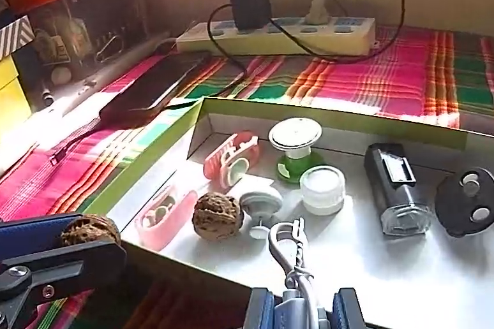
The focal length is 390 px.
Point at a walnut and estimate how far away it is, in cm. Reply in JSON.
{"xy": [217, 215], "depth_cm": 21.5}
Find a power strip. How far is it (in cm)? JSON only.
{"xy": [345, 37], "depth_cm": 40.9}
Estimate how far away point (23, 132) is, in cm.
41.0
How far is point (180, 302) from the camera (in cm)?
20.3
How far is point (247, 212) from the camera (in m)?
0.23
